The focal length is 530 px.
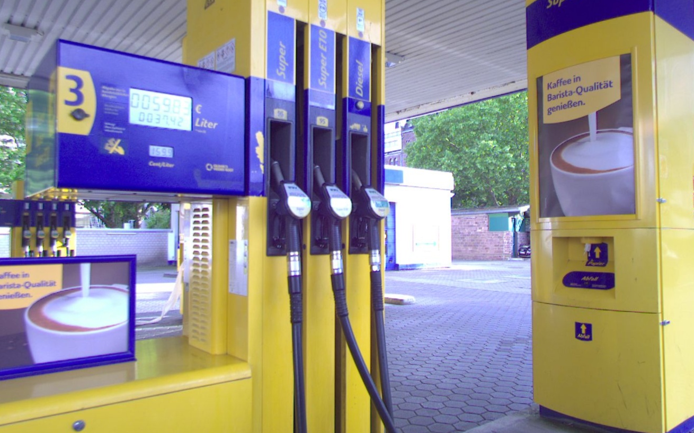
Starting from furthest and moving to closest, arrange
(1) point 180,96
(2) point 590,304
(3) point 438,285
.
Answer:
(3) point 438,285 > (2) point 590,304 > (1) point 180,96

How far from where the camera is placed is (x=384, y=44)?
5.62ft

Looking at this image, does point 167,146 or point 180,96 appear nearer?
point 167,146

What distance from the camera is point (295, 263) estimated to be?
19936 mm

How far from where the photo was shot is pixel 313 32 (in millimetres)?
1515

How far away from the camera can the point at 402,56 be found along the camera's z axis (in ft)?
6.13

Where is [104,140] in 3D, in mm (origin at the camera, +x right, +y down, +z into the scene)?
(-637, -193, 1380)

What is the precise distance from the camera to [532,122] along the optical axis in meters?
3.86

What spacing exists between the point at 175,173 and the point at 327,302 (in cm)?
917

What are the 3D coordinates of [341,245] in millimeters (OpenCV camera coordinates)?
(-106, 583, 10961)

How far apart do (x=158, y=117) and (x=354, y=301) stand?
9465 mm

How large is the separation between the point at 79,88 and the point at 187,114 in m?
0.30

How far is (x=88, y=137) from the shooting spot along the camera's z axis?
1345mm

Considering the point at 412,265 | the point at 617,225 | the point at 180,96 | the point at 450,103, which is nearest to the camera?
the point at 180,96

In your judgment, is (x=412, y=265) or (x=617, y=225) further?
(x=412, y=265)

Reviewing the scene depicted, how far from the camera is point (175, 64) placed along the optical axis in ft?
4.21

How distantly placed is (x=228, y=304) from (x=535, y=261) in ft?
20.1

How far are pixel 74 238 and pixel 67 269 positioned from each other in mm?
615

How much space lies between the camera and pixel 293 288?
48.7ft

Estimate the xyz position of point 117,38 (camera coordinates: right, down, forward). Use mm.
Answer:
(-519, -386, 1188)

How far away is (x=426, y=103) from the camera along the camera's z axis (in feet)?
44.3

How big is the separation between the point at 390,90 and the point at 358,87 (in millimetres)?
154

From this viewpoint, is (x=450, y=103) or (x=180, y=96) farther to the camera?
(x=450, y=103)
